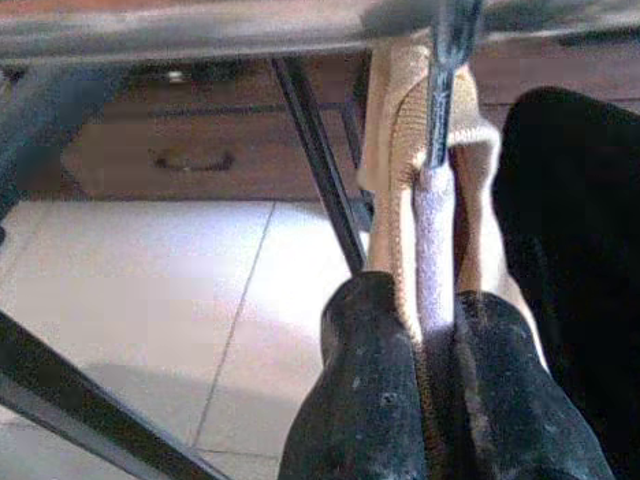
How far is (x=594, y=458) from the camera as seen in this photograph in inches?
2.31

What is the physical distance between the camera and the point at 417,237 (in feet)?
0.26

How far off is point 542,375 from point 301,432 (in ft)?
0.10

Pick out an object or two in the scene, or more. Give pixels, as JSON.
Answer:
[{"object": "hanger", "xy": [434, 237]}]

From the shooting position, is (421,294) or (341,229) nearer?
(421,294)

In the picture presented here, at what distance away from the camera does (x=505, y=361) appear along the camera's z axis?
0.07m

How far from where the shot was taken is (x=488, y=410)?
0.205ft

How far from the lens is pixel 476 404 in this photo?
0.06m

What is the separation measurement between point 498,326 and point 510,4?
0.139 feet

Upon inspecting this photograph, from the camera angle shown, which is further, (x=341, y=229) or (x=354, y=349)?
(x=341, y=229)

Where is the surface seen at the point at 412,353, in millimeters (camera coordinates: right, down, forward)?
(13, 16, 74)

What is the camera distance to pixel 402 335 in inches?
2.95

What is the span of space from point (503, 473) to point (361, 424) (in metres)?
0.02

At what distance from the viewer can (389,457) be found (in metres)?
0.06

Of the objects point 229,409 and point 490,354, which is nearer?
point 490,354

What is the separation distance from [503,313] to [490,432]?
0.02 m

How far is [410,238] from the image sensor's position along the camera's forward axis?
0.08 m

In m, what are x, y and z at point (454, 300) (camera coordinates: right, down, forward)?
(0.020, 0.009, 0.082)
